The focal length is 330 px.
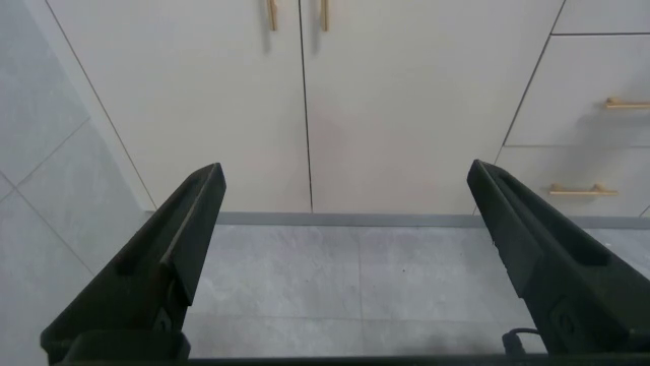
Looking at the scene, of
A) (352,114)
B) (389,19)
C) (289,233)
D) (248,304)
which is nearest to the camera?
(389,19)

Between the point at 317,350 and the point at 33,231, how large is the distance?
569 millimetres

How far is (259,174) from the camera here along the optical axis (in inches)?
30.10

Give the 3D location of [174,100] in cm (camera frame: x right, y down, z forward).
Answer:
(-28.1, -16.3, 63.2)

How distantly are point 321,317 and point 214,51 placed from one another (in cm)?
60.0

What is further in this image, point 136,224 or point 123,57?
point 136,224

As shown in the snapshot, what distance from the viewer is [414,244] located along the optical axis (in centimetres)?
91.7

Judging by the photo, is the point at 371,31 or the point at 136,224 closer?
the point at 371,31

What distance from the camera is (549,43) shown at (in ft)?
1.791

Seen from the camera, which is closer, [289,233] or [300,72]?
[300,72]

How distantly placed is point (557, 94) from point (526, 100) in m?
0.054

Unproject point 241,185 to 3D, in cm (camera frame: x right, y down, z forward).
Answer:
(-19.1, -0.1, 78.8)

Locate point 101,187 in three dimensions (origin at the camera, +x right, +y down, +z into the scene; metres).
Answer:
(-0.466, 0.004, 0.697)

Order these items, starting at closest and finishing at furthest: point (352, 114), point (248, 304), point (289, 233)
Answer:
point (352, 114)
point (248, 304)
point (289, 233)

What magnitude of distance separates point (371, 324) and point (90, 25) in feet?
2.576

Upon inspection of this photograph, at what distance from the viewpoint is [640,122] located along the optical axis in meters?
0.655

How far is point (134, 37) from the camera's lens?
549mm

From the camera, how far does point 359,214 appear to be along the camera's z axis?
2.809 ft

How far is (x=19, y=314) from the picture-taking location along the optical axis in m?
0.519

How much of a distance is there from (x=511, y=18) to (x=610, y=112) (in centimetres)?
31.4

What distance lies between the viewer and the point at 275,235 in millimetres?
954

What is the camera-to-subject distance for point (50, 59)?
1.842ft

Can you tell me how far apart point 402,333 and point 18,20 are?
2.941ft
